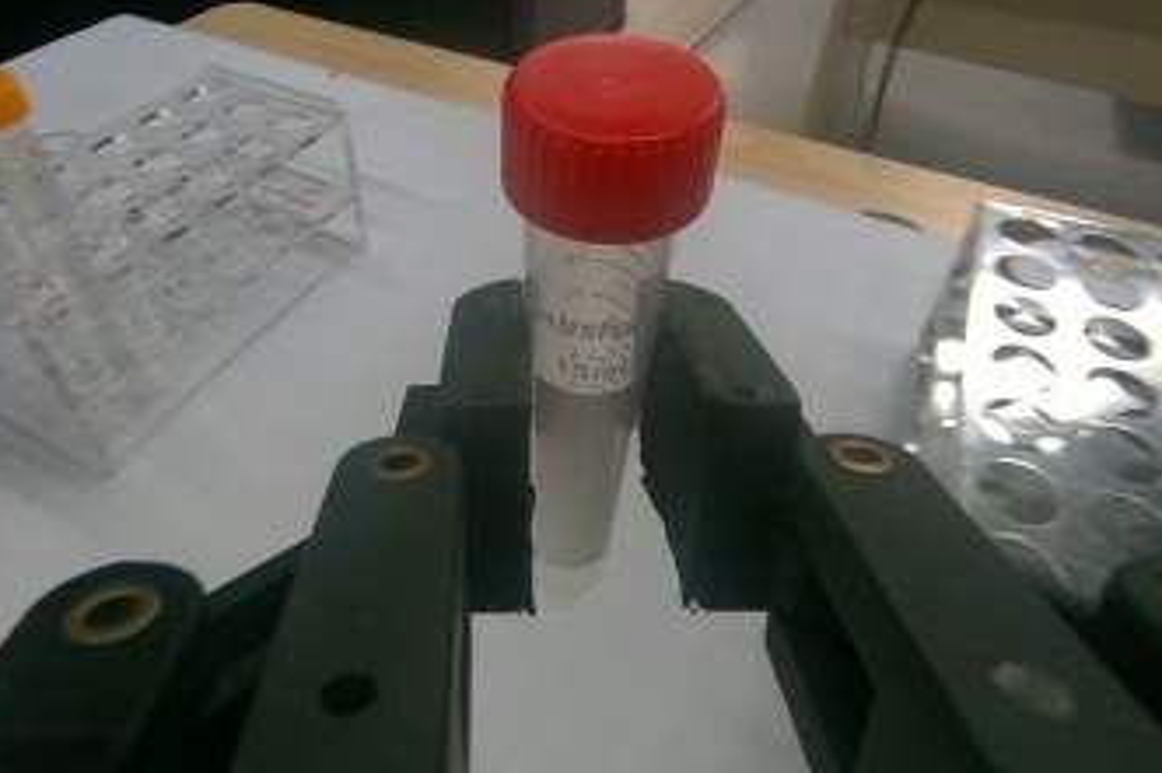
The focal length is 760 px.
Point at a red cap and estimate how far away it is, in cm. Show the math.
Position in the image: (610, 99)
Edges: (608, 243), (617, 37)
Apparent span = sqrt((617 - 608)**2 + (243 - 37)**2) = 206 px
Actual span ~ 1.8 cm
Depth = focal length * actual span / apparent span = 760 * 1.8 / 206 = 6.6 cm
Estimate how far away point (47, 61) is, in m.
0.510
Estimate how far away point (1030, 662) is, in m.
0.049
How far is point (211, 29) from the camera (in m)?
0.585
